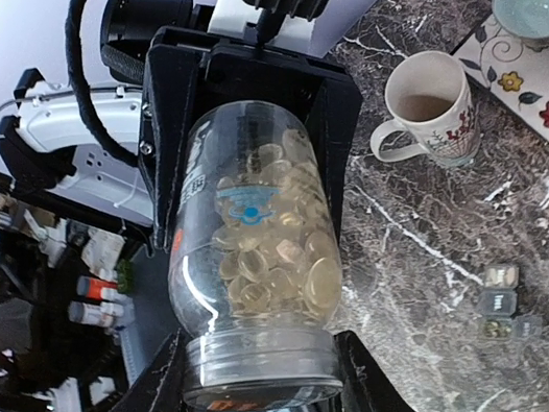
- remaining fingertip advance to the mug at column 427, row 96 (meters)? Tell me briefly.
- 0.325 metres.
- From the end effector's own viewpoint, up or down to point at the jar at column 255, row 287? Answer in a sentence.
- Head up to aim at the jar at column 255, row 287.
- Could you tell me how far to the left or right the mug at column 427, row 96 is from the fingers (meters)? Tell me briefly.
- Estimate: 0.197 metres right.
